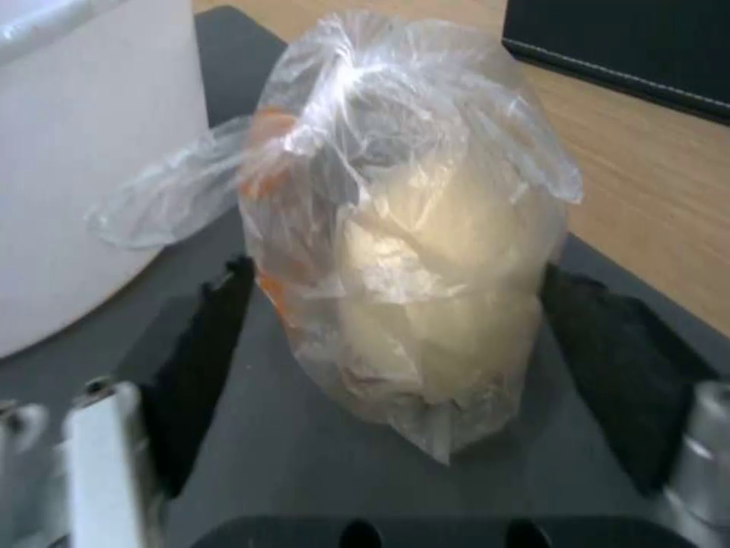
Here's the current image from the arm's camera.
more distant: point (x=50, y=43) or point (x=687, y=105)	Point (x=687, y=105).
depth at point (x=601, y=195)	19.5cm.
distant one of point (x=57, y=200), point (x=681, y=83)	Point (x=681, y=83).
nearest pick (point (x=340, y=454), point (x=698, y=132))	Point (x=340, y=454).
